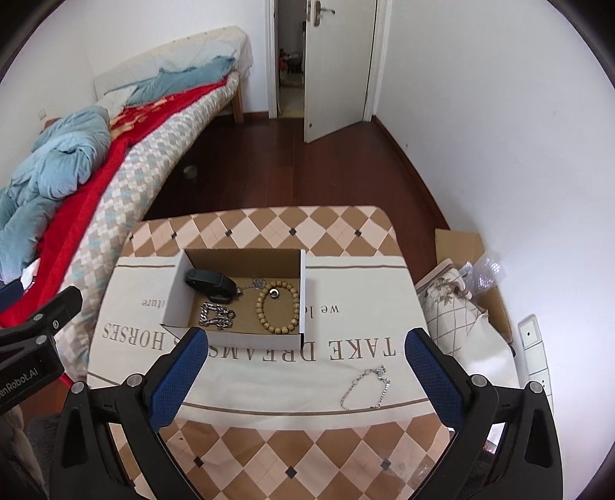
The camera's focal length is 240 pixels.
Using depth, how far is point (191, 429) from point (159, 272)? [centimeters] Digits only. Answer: 27.6
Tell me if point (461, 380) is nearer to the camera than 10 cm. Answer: Yep.
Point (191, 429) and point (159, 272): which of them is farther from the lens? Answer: point (159, 272)
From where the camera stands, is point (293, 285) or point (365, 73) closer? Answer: point (293, 285)
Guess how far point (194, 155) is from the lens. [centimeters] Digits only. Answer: 148.3
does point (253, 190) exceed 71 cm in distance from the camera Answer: Yep.
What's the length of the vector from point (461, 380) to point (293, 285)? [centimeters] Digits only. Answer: 31.0
